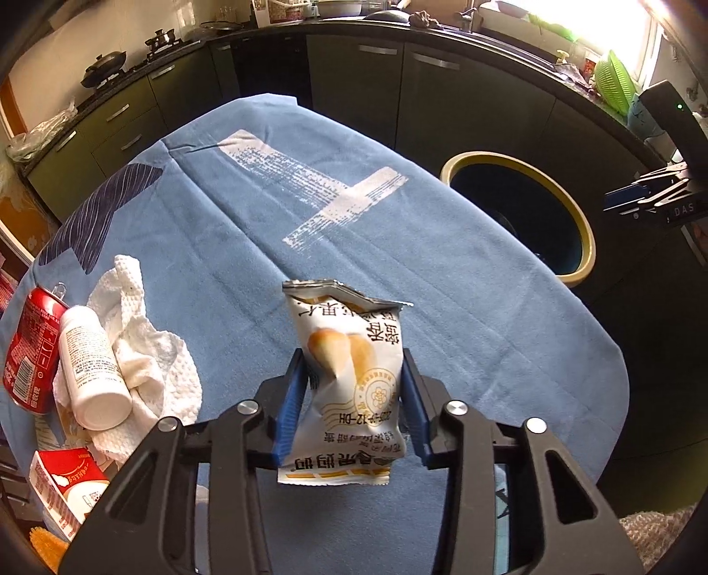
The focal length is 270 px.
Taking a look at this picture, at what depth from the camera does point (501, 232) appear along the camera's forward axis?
0.636 feet

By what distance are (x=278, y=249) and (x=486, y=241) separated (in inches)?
6.14

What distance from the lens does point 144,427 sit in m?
0.113

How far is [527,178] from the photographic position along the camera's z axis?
13.03 inches

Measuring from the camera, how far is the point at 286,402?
0.261 ft

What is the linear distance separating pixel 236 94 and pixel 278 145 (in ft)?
4.553

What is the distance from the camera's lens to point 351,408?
0.293 feet

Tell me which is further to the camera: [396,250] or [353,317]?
[396,250]

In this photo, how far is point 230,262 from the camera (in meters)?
0.182

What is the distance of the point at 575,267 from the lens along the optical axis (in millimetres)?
260

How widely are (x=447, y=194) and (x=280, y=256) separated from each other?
0.147 meters

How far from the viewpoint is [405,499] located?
0.363 ft

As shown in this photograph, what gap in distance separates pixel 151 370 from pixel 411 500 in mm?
166

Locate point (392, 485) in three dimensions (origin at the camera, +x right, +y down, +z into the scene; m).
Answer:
(0.022, 0.102, 0.115)

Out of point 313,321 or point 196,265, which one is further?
point 196,265

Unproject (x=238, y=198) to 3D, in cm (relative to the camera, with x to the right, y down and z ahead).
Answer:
(-9.8, -8.0, 21.4)
